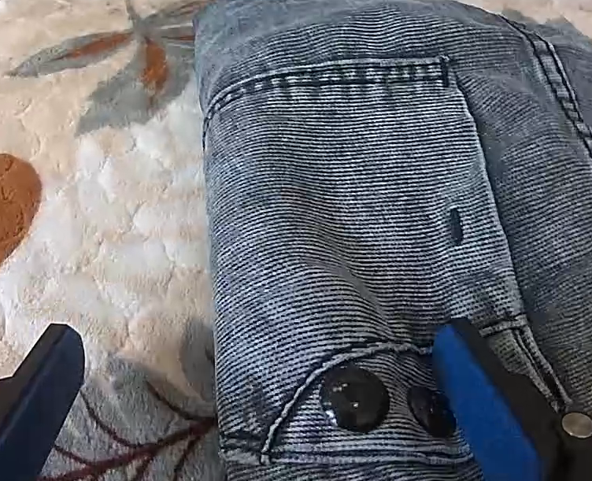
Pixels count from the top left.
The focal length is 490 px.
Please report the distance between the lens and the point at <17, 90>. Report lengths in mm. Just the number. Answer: 198
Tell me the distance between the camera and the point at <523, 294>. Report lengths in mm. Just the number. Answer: 121
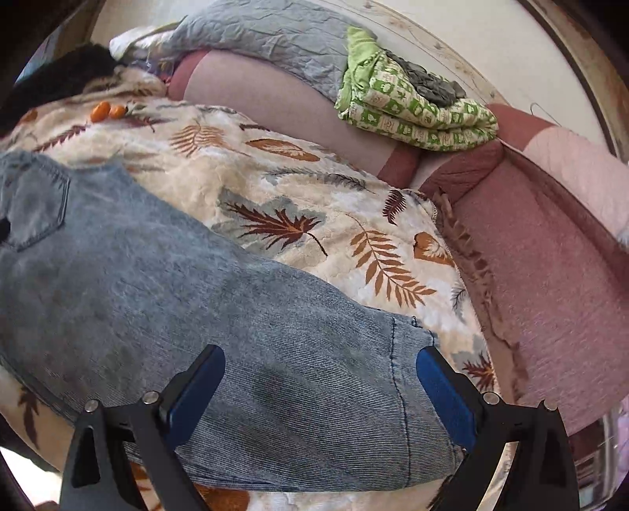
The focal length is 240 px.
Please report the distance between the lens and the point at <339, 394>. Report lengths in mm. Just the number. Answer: 146
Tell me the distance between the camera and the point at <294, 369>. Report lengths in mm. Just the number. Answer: 150
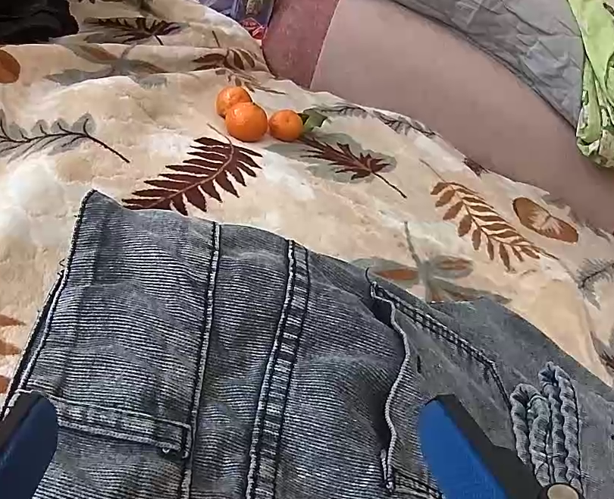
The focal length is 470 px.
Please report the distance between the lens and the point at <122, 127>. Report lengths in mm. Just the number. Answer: 331
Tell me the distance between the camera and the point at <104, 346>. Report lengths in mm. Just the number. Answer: 161
